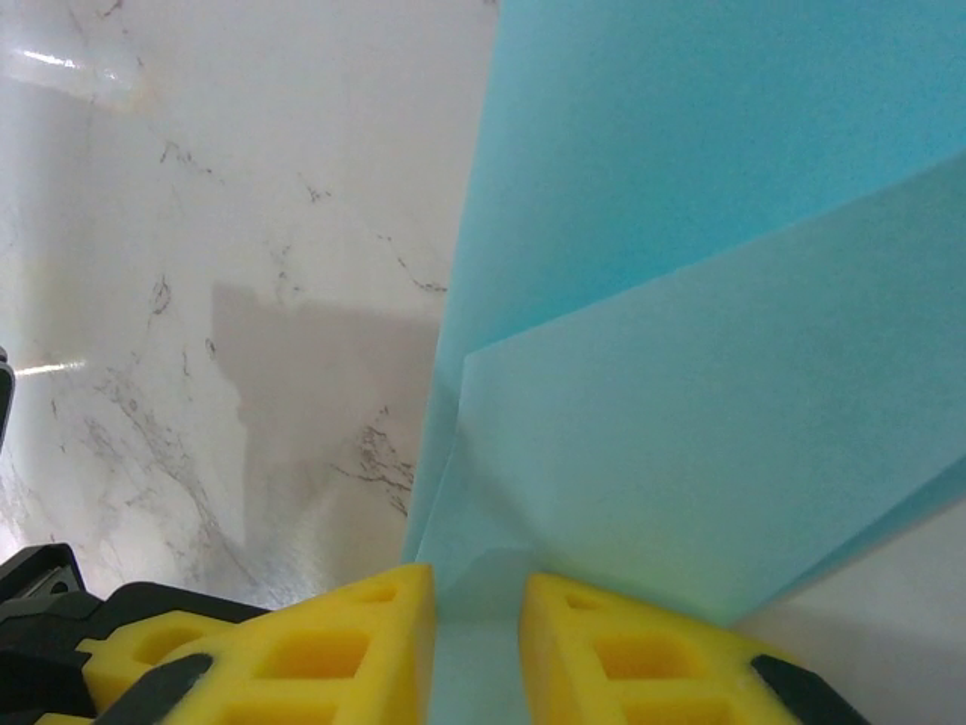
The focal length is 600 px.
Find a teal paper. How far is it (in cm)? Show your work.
Location: (682, 441)
Endpoints: (638, 287), (765, 599)
Span in the image = √((765 − 638)² + (599 − 287)²) = 337 px
Physical span ≈ 3.9 cm
Depth = focal length × physical span / span in the image = 600 × 3.9 / 337 = 6.9 cm
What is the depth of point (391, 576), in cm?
8.5
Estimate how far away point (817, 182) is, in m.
0.058
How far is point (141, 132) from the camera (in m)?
0.148
